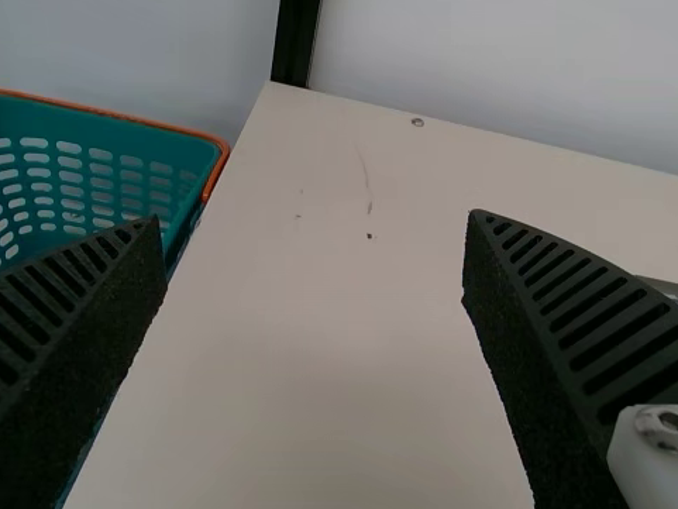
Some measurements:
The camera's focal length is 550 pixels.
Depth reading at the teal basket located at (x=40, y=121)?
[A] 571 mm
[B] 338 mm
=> A
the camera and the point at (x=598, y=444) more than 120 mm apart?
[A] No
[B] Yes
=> A
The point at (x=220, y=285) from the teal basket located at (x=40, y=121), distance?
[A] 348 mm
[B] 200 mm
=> A
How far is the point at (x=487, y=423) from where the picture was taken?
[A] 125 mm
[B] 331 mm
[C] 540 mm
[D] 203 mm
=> B
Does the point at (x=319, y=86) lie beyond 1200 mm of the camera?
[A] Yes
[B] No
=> B
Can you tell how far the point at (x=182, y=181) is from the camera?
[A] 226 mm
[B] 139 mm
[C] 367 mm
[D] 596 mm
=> D
